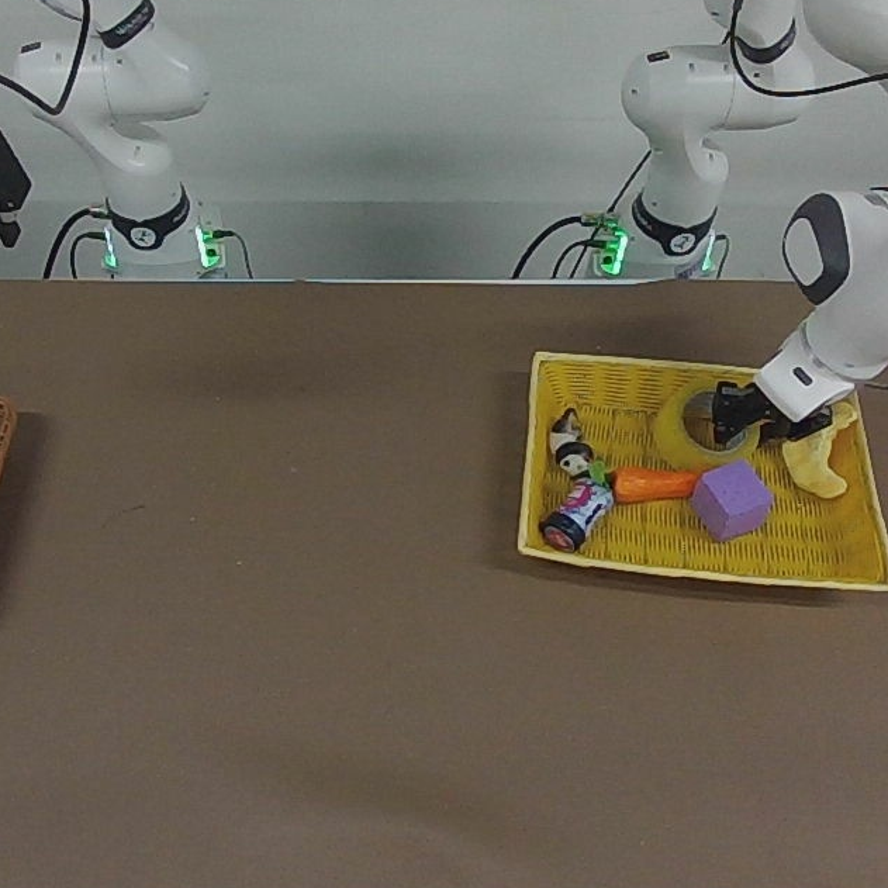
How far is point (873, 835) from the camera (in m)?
0.816
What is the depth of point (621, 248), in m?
1.374
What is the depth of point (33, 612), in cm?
93.9
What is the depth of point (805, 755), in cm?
85.7
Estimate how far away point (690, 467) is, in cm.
101.4
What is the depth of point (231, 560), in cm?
98.1
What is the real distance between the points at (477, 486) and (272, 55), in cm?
102.8
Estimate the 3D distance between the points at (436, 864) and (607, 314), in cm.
75.5
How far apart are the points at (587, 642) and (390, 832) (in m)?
0.286
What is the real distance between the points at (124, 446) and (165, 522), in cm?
12.9
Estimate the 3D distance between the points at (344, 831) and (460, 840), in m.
0.109
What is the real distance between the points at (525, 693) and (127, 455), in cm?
55.1
